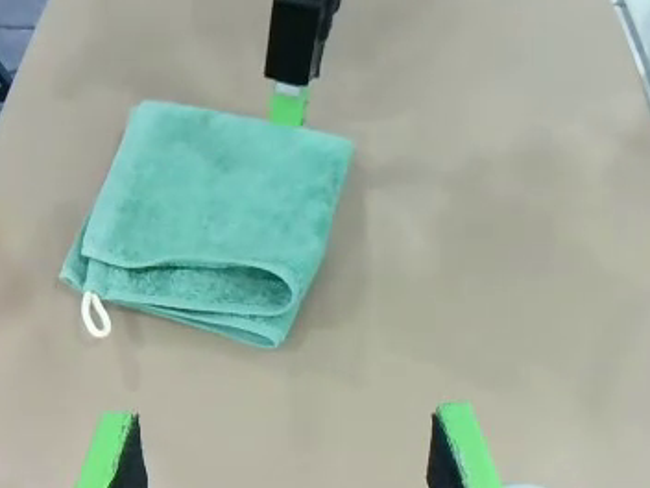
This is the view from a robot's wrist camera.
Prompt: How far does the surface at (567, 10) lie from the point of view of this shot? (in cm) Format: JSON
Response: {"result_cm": 64.6}

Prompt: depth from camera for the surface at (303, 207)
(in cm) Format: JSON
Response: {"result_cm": 49.7}

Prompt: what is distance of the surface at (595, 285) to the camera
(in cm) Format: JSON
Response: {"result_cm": 48.7}

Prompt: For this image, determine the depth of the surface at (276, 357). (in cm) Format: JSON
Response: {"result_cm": 44.9}

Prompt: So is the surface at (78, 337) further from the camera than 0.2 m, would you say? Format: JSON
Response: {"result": true}

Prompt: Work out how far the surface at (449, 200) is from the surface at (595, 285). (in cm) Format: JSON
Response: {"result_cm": 13.2}

